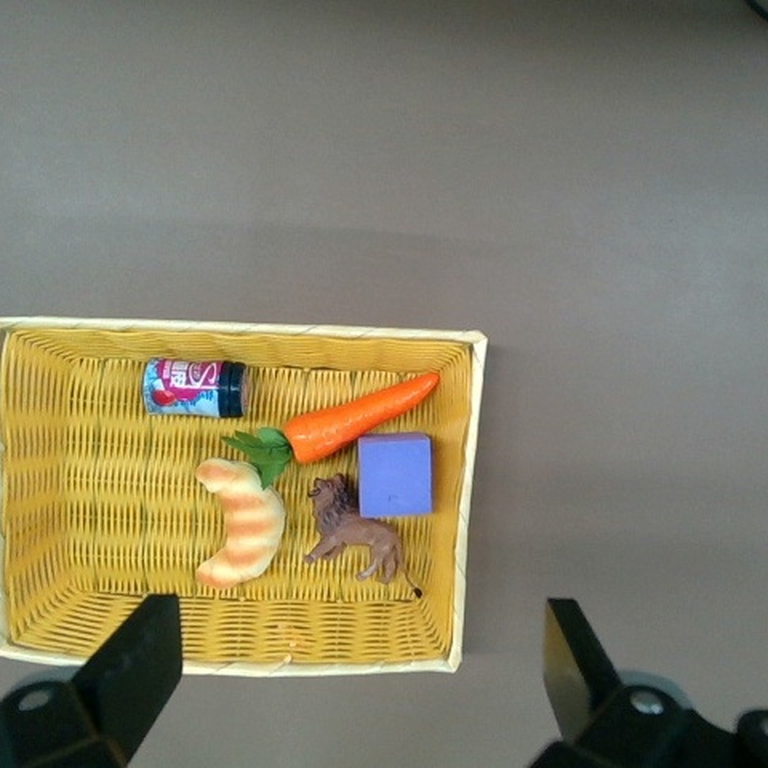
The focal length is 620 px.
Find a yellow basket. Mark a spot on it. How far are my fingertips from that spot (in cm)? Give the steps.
Where the fingertips would meet: pixel (369, 611), depth: about 16.4 cm
Yellow basket: pixel (2, 482), depth: about 49.2 cm
Forward = object depth - fingertip depth = 49.2 - 16.4 = 32.8 cm
Right of the fingertips: about -31.6 cm
Down from the fingertips: about 1.7 cm
Distance = sqrt(forward^2 + right^2 + down^2) = sqrt(32.8^2 + (-31.6)^2 + 1.7^2) = 45.6 cm
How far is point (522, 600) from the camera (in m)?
0.590
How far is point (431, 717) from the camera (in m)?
0.595
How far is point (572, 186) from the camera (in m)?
0.556
